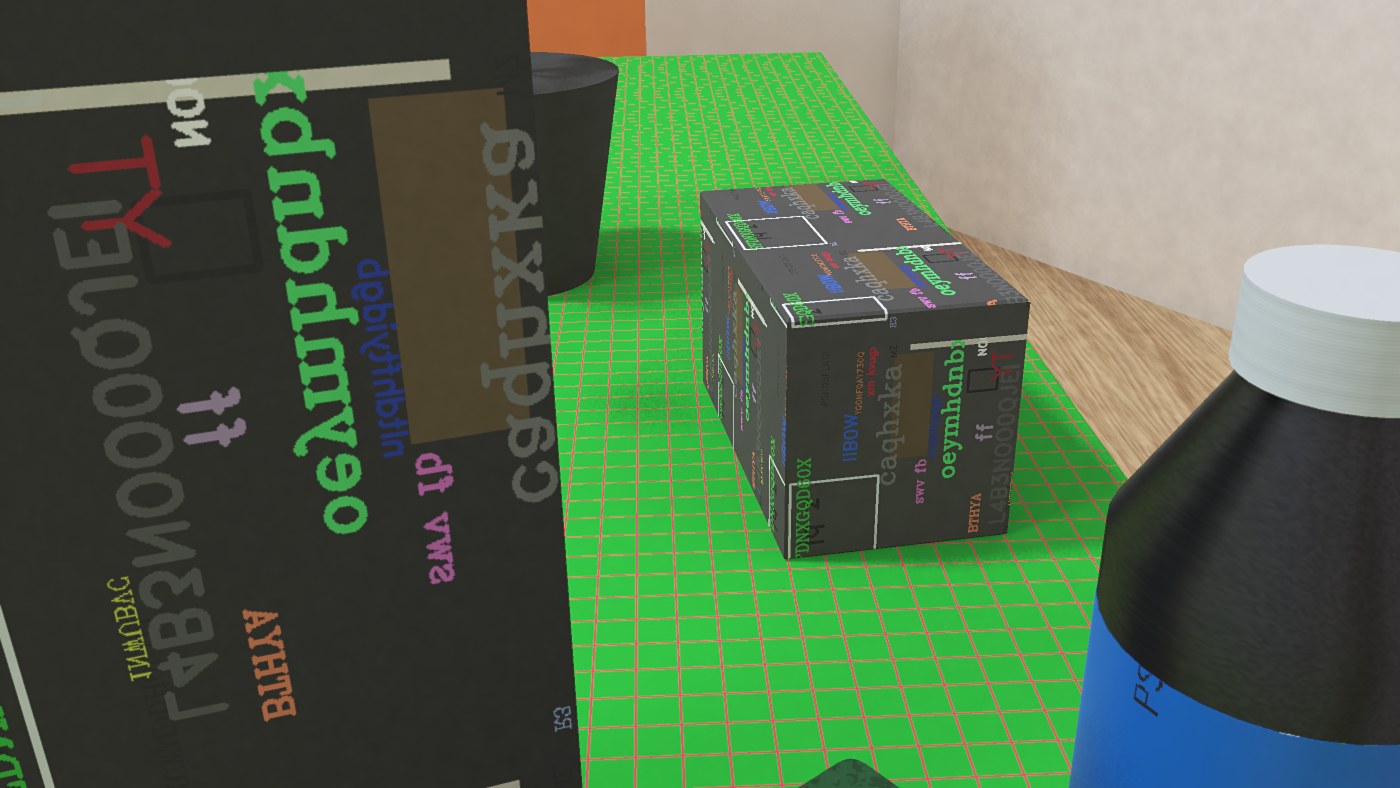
distance from camera to the surface at x=1346, y=590:
6.4 inches
distance between the box at x=860, y=366 and the surface at x=228, y=451:
7.7 inches
depth at the box at x=860, y=366:
13.1 inches
camera-to-surface at x=212, y=417 distance:
6.6 inches
